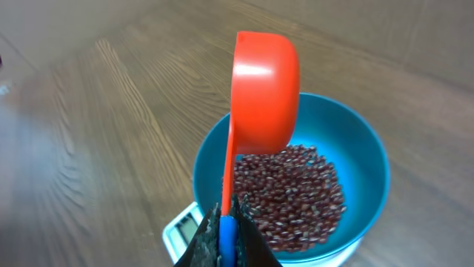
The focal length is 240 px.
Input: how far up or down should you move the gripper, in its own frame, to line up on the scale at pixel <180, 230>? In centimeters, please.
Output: The gripper's vertical error to the scale at pixel <180, 230>, expressed in its own frame, is 15.6 cm down.
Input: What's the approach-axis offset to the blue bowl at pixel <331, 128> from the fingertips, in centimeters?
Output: It's 16.4 cm.
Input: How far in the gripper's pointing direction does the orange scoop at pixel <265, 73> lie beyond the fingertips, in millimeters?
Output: 29 mm forward.
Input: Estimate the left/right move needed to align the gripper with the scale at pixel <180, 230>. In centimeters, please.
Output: It's 6.7 cm to the left.
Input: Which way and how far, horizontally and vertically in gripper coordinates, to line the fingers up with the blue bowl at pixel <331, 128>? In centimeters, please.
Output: Go 10.2 cm to the right and 3.2 cm down.
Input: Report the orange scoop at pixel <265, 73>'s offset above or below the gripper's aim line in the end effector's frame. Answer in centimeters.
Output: Move the gripper 5.2 cm up.
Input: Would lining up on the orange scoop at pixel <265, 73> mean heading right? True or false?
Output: True.
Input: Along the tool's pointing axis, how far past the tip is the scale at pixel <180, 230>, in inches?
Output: 5.6 in forward.
